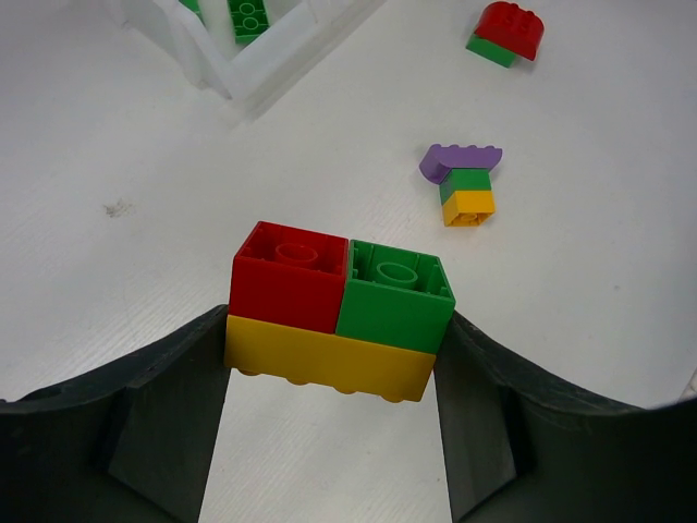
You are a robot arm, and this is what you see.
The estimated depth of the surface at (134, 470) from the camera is 8cm.
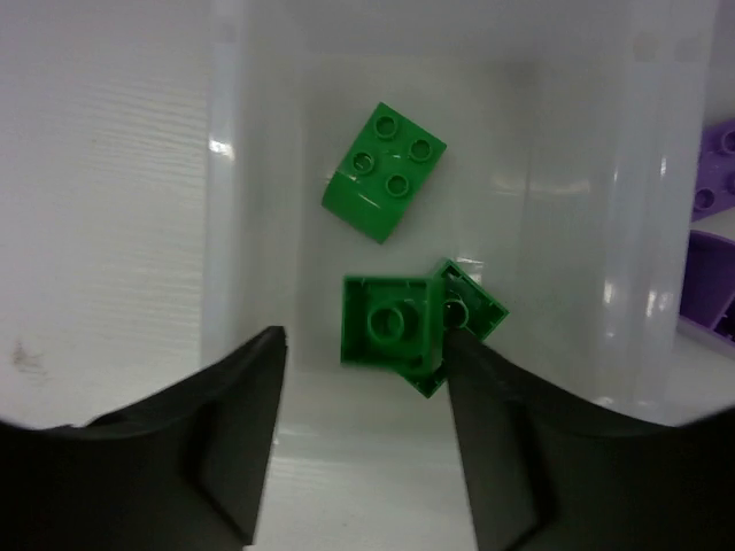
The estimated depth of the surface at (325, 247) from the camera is 20cm.
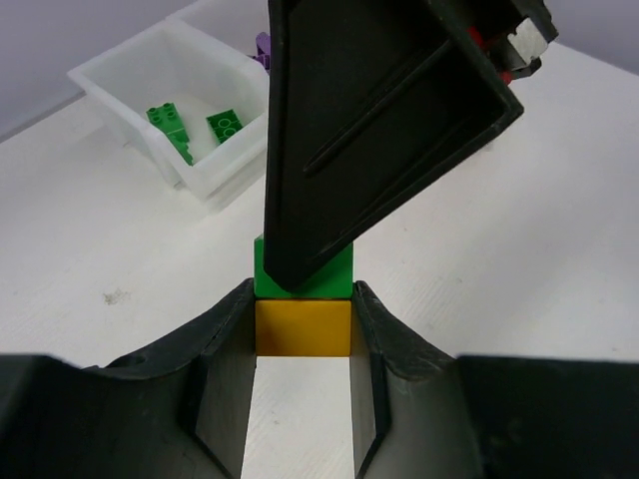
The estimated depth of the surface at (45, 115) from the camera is 46cm.
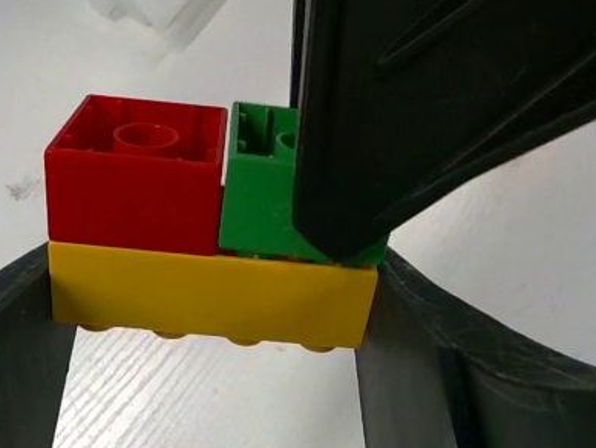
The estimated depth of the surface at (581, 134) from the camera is 35cm.
